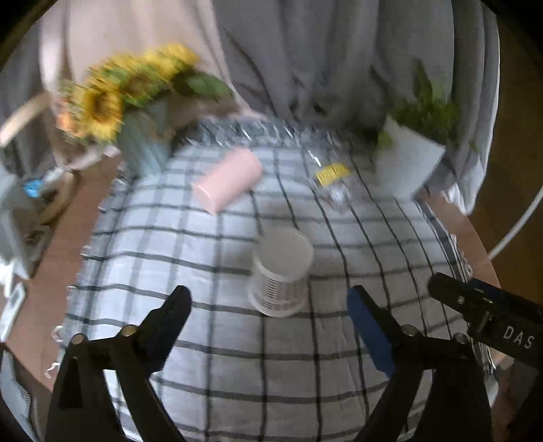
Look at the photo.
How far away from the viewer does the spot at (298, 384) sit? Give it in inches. roughly 7.2 inches
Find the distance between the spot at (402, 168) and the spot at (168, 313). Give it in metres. roughly 0.438 metres
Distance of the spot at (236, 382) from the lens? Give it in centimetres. roughly 18.2 centimetres
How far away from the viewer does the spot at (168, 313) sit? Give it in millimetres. roughly 82 millimetres
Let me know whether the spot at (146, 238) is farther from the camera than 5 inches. yes
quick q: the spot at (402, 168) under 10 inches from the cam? no
